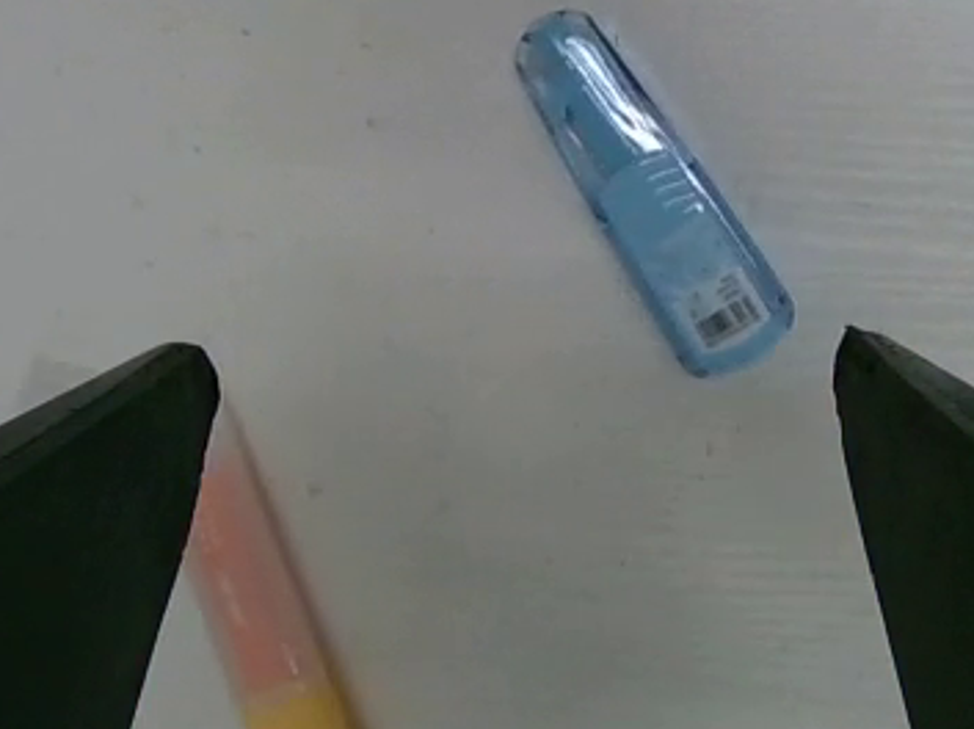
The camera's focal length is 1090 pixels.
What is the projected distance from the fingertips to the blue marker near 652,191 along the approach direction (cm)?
7.4 centimetres.
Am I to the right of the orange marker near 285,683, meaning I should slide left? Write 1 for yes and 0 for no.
1
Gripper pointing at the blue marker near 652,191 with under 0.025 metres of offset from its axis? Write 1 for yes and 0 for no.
0
